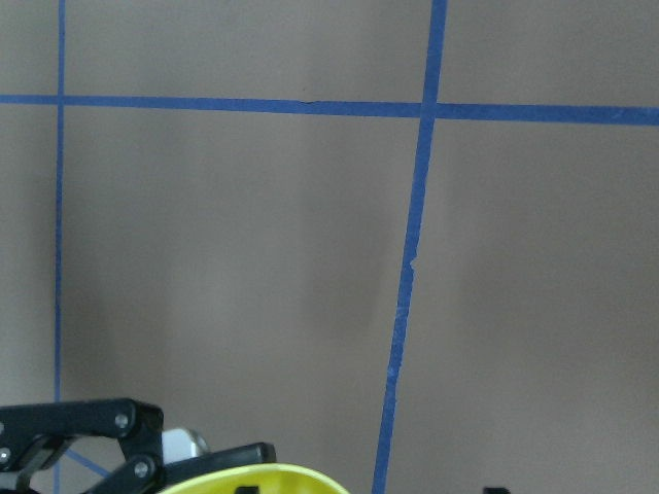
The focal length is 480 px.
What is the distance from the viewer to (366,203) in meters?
0.34

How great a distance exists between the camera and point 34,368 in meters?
0.57

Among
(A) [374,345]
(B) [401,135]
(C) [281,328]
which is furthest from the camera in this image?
(C) [281,328]

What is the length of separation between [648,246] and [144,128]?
408 millimetres

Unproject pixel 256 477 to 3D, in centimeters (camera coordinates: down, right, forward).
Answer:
(8.0, -2.5, 16.4)

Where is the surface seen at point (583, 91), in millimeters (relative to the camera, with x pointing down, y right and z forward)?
(-89, 146, 273)

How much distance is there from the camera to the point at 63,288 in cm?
52.6

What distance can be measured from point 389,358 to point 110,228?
31.2 cm

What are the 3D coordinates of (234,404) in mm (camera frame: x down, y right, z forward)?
(142, -84, 421)

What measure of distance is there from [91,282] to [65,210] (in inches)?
3.31

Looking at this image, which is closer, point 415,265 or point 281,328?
point 415,265

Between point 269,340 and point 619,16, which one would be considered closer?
point 619,16

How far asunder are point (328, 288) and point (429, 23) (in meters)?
0.20

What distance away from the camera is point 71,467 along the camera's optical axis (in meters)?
0.55

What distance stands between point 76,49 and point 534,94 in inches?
17.27

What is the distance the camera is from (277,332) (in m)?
0.39

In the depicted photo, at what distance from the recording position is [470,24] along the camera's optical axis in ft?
0.98

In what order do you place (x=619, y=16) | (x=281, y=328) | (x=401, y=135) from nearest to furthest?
(x=619, y=16) → (x=401, y=135) → (x=281, y=328)

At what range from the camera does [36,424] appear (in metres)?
0.18

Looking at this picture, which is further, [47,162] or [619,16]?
[47,162]

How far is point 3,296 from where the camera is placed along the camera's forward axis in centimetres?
58.7

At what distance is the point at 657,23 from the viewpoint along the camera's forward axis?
0.833 feet

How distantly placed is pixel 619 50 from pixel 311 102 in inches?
7.81
